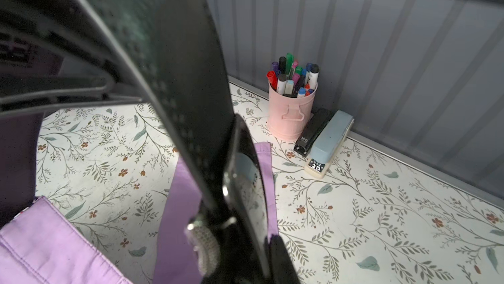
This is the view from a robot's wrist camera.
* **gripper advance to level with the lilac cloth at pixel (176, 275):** 0.133 m.
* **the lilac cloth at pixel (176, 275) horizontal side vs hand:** Left.
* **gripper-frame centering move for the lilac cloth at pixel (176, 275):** 0.111 m to the left; 0.243 m down.
